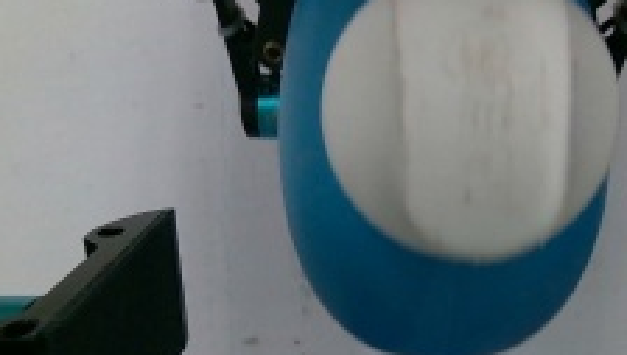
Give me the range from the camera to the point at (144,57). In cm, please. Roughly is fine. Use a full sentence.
The depth of the point at (144,57) is 33 cm.

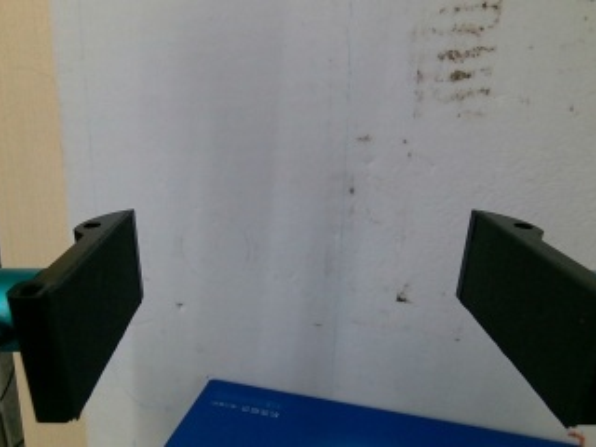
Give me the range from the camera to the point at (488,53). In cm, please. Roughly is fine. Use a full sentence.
The depth of the point at (488,53) is 22 cm.

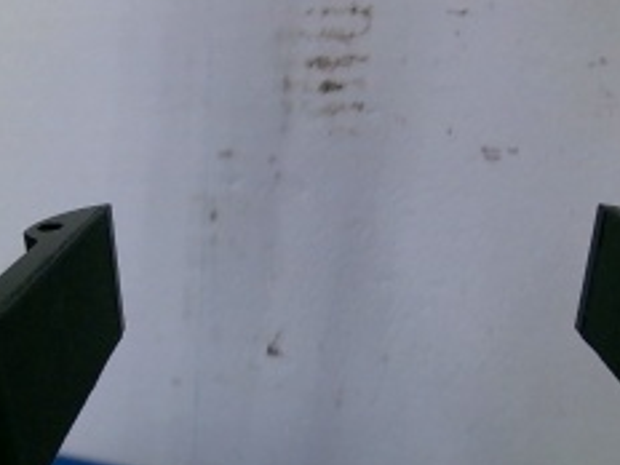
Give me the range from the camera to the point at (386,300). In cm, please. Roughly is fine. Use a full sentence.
The depth of the point at (386,300) is 28 cm.

